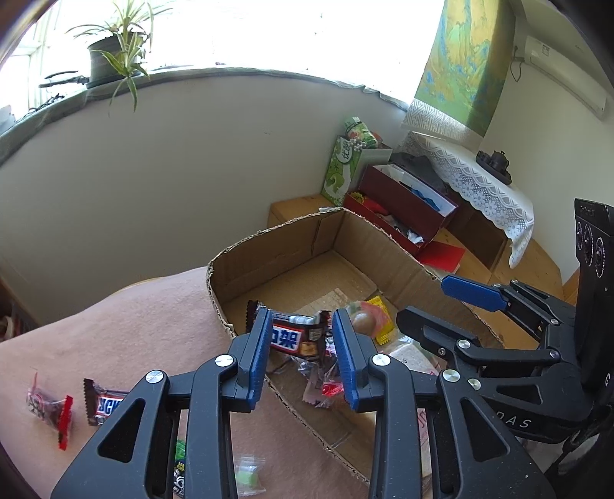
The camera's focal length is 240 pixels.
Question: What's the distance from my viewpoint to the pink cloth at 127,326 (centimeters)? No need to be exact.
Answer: 17 centimeters

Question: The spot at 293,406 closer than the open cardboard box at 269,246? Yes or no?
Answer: Yes

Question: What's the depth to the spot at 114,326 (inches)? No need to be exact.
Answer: 6 inches

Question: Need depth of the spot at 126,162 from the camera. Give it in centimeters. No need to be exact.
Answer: 39 centimeters

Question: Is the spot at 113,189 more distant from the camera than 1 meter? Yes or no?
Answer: No

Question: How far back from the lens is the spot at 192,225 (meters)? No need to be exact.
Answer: 0.63 meters

